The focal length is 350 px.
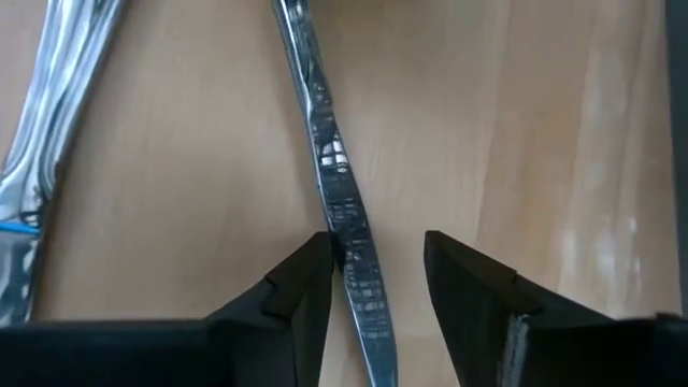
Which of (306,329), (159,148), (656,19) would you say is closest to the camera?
(306,329)

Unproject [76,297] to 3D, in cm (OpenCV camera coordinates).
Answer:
(-7.0, 2.7, 9.1)

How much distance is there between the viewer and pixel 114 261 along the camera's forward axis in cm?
9.3

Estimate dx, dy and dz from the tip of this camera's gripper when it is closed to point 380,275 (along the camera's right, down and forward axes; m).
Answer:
(0.001, 0.008, 0.002)

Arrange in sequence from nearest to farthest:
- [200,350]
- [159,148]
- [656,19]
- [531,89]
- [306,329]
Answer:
1. [200,350]
2. [306,329]
3. [159,148]
4. [531,89]
5. [656,19]

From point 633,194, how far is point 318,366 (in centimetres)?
17.7

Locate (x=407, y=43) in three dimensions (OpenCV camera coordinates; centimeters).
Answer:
(2.3, -5.5, 12.7)

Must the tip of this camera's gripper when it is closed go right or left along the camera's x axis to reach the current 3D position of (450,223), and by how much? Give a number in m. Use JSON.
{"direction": "right", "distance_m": 0.031}

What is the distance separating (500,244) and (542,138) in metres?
0.051

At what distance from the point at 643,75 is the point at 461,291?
0.581ft

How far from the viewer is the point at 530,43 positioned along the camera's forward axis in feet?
0.487

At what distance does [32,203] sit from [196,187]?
0.124ft

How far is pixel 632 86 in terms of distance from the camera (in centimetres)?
17.2

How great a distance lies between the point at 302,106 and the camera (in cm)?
10.5

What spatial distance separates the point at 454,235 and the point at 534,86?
0.247 ft

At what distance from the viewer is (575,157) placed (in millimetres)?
158

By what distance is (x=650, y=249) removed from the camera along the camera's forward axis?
17.8 cm

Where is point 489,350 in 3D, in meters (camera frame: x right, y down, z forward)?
(0.029, 0.031, 0.069)

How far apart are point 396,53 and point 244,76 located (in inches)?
2.16

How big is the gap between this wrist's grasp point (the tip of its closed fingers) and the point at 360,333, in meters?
0.026

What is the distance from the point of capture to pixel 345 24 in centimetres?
11.7

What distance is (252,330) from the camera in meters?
0.043

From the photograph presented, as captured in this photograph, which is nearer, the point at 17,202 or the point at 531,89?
the point at 17,202

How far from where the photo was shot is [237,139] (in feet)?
0.340

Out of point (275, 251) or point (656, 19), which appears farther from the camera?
point (656, 19)

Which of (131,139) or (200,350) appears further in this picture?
(131,139)

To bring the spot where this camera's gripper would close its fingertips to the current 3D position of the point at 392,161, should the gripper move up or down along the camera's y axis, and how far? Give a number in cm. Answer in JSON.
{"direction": "up", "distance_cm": 3.0}
